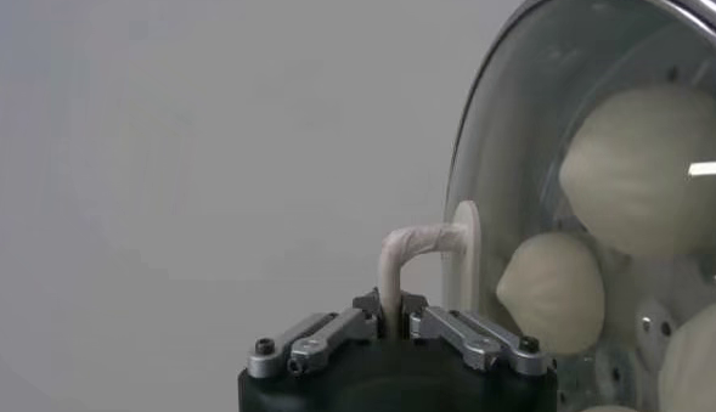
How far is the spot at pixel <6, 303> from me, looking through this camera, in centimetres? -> It's about 45.1 cm away.
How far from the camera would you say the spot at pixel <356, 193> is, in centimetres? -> Roughly 47.6 cm.
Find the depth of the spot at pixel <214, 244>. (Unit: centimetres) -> 46.4 cm or so.
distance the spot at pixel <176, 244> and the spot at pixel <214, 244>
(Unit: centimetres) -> Approximately 4.2 cm.
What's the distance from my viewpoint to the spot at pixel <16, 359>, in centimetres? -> Its depth is about 45.9 cm.
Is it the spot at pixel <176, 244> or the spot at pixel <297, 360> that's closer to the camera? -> I'd say the spot at pixel <297, 360>.
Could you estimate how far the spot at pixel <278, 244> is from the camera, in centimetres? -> Approximately 47.1 cm.
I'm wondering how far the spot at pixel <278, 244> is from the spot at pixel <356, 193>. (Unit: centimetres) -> The distance is about 10.9 cm.
